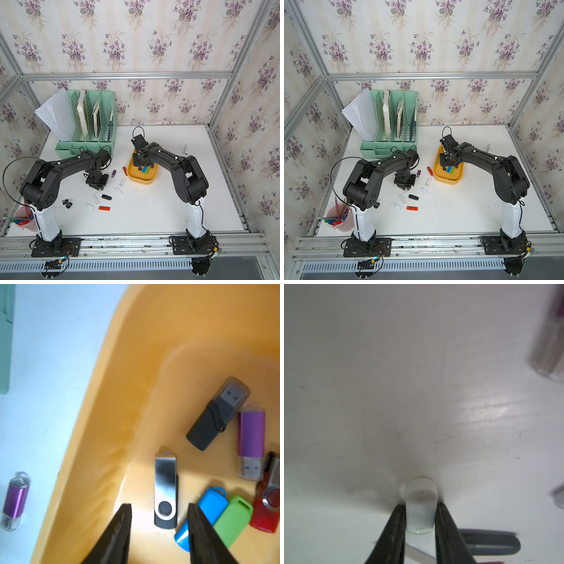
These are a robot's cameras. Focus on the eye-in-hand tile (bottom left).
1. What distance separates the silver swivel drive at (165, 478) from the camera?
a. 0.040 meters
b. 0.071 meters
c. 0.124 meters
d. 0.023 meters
c
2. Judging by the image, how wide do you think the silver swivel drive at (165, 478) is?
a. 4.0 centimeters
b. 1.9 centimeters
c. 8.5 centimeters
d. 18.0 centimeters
b
